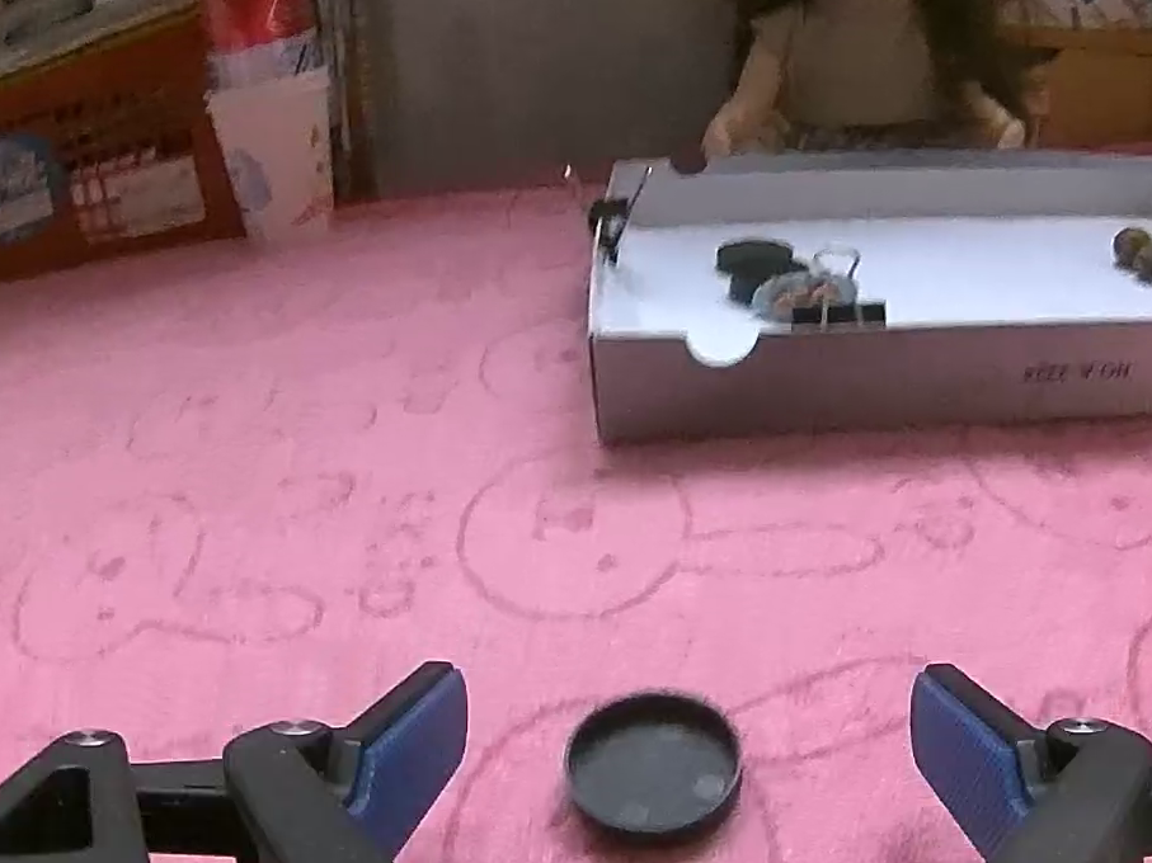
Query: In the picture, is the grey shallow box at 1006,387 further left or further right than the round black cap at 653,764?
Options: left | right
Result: right
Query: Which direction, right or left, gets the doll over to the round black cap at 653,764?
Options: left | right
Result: left
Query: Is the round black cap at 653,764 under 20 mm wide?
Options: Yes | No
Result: No
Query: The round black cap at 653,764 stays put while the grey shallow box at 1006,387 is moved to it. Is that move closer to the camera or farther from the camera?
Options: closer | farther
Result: closer
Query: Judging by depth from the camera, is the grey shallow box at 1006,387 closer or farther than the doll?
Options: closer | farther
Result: closer
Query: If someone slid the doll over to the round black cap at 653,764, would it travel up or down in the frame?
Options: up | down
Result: down
